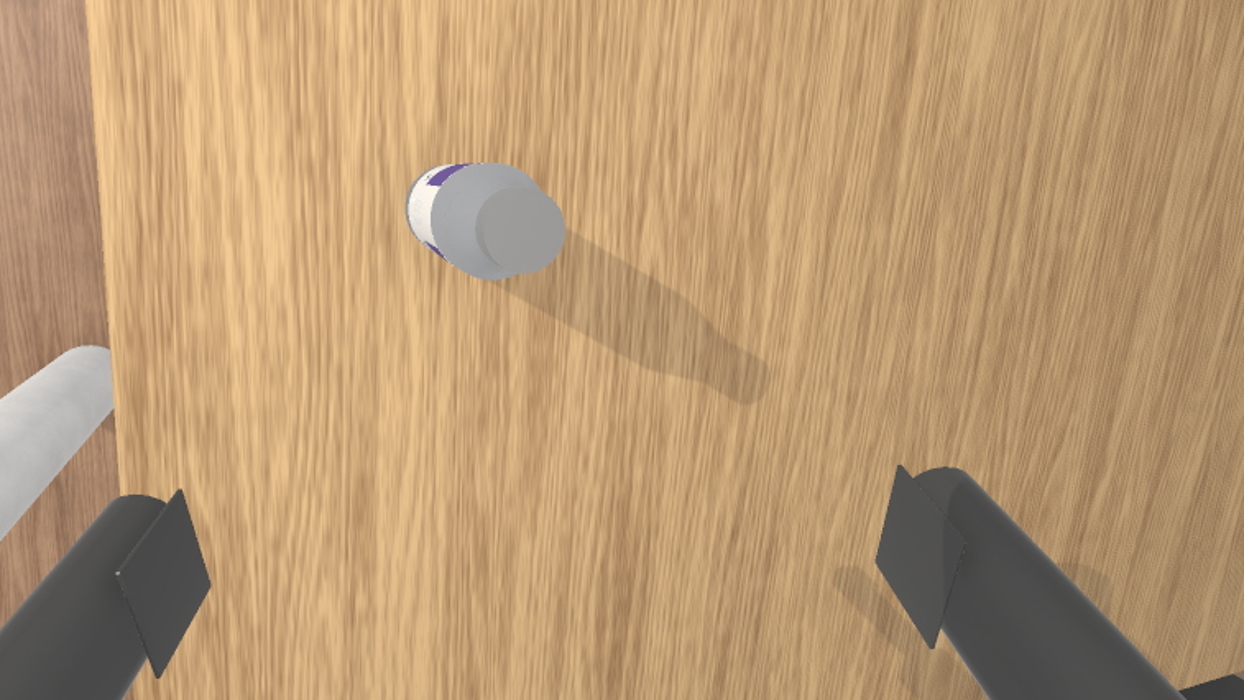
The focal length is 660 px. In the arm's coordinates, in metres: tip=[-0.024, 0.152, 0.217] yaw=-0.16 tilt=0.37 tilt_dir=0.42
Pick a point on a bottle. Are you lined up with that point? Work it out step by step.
Bottle: pixel (495, 222)
Spot straight below the gripper: (378, 268)
Error right in the image ≈ 0.030 m
Error up in the image ≈ 0.033 m
Image right, in the arm's axes = (cos(yaw), sin(yaw)) = (cos(-0.16), sin(-0.16)) = (0.987, -0.159)
Image up, in the arm's axes = (-sin(yaw), cos(yaw)) = (0.159, 0.987)
Move = error right * image right + error up * image up = 0.030 * (0.987, -0.159) + 0.033 * (0.159, 0.987) = (0.035, 0.028) m
Target = tip + move = (-0.024, 0.152) + (0.035, 0.028) = (0.011, 0.180) m
Distance to move = sqrt(0.035^2 + 0.028^2) = 0.045 m
Lined up (within 0.02 m)? 0.045 >= 0.02, so no
